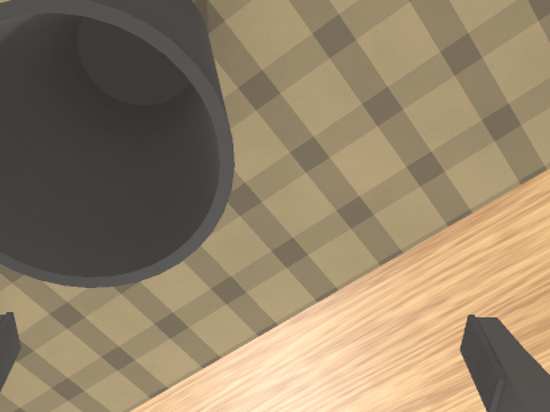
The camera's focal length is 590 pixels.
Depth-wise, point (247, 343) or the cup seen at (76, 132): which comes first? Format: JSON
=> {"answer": "cup seen at (76, 132)"}
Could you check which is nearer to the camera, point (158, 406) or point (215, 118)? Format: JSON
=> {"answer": "point (215, 118)"}
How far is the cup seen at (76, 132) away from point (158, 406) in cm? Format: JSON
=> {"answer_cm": 15.7}
